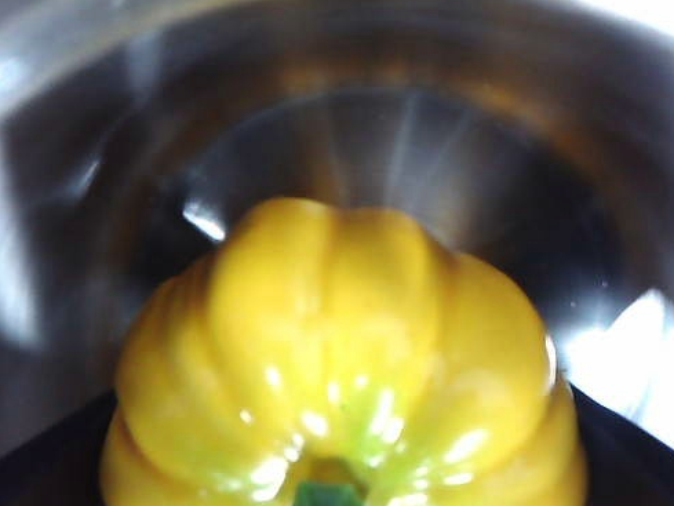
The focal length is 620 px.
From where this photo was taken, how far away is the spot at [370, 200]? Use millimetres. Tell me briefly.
I'd say 153 millimeters.
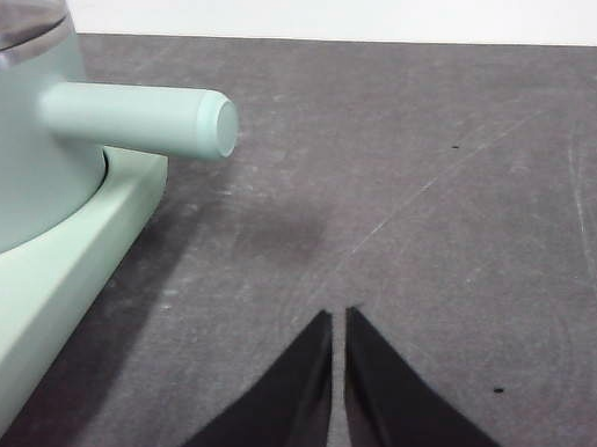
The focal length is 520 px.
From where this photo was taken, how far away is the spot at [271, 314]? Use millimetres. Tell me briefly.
I'd say 289 millimeters.
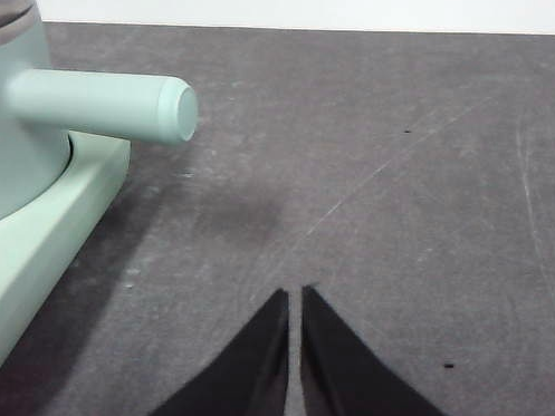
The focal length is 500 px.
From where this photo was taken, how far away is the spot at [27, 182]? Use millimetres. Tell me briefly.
I'd say 260 millimeters.
